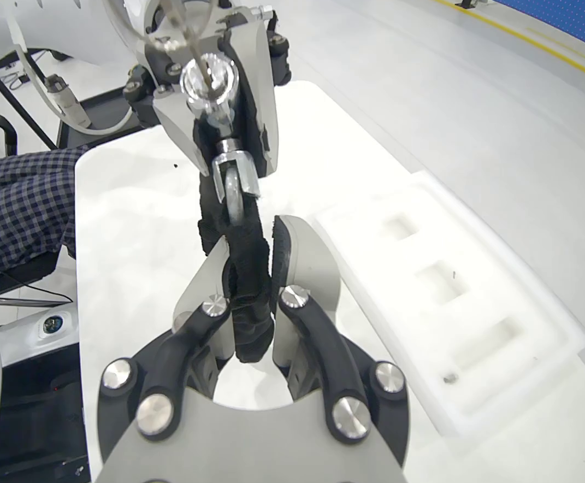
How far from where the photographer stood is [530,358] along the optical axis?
12.30 inches

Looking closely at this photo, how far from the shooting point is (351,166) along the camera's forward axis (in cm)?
49.8

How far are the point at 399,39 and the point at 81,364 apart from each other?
8.315 ft

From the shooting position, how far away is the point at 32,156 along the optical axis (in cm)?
56.9

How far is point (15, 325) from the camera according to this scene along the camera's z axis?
562 mm

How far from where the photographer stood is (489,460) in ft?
0.935

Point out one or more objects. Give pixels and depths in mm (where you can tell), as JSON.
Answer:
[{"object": "white foam tray", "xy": [468, 313], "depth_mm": 343}, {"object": "metal eyelet", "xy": [233, 188], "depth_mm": 104}, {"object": "black cable", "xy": [249, 286]}]

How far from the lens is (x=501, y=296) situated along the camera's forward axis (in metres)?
0.350

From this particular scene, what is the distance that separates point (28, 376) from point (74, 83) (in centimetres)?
235.4

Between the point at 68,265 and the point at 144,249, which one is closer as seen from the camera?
the point at 144,249

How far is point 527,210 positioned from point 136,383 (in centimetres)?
151.5

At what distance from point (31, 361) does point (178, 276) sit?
0.513 m

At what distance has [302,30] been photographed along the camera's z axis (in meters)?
2.020

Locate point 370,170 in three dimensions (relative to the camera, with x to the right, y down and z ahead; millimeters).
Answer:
(140, -131, 489)

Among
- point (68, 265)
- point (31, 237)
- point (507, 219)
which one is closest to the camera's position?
point (31, 237)

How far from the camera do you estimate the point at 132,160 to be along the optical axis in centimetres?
52.5

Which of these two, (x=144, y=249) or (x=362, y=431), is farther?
(x=144, y=249)

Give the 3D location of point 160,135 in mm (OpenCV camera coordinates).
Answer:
(-306, -247, 565)
